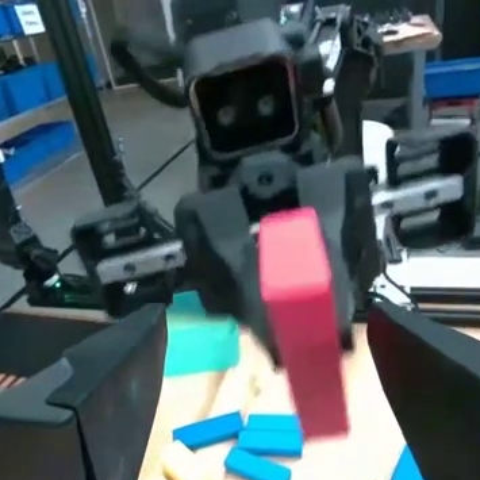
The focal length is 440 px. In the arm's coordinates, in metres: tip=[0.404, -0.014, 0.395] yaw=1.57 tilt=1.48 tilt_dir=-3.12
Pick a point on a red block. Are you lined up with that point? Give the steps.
Red block: at (306, 314)
Spot straight below the gripper: (270, 320)
Gap right in the image ≈ 0.009 m
Gap up in the image ≈ -0.006 m
Image right, in the arm's axes = (cos(yaw), sin(yaw)) = (cos(1.57), sin(1.57)) = (0.001, 1.000)
Image up, in the arm's axes = (-sin(yaw), cos(yaw)) = (-1.000, 0.001)
Move = gap right * image right + gap up * image up = 0.009 * (0.001, 1.000) + (-0.006) * (-1.000, 0.001) = (0.006, 0.009) m
New position = tip + move = (0.404, -0.014) + (0.006, 0.009) = (0.410, -0.005) m
Distance to move = sqrt(0.006^2 + 0.009^2) = 0.011 m
Lined up (within 0.02 m)? 0.011 < 0.02, so yes
